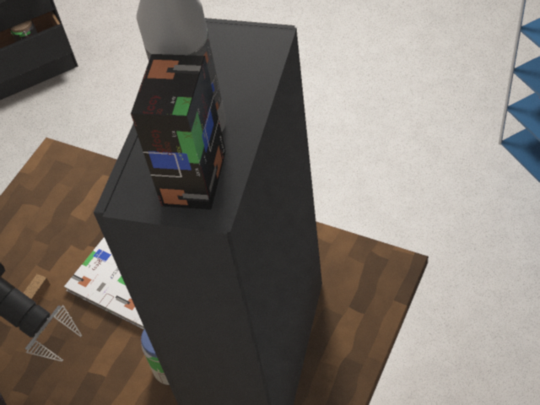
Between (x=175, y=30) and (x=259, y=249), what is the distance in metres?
0.345

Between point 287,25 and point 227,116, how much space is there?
187 millimetres

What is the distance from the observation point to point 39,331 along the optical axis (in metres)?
1.606

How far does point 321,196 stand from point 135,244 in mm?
1770

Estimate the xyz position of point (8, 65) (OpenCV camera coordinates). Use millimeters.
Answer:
(-926, -486, 3040)

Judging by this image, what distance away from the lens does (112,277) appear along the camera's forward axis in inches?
70.47

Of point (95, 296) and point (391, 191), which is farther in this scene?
point (391, 191)

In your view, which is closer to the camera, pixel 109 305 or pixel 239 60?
pixel 239 60

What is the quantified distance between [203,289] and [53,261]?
2.692ft

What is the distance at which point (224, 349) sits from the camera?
125.5 centimetres

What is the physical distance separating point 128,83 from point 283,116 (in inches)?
83.56

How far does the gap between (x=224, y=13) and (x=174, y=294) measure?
2.424 meters

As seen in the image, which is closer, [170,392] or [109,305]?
[170,392]

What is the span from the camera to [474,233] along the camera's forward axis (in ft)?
8.724

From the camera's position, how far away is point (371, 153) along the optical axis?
289.6cm

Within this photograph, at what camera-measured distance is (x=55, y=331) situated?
1744mm

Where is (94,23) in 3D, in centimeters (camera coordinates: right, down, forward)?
(-71.0, -72.3, 346.1)

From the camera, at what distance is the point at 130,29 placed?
134.36 inches

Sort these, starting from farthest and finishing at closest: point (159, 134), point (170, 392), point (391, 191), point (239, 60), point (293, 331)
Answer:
point (391, 191) > point (170, 392) > point (293, 331) > point (239, 60) > point (159, 134)

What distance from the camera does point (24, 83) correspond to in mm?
3226

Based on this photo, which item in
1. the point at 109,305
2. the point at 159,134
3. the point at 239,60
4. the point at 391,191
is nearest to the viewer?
the point at 159,134

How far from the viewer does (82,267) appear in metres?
1.814

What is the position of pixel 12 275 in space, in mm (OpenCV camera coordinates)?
(-553, 157, 1839)
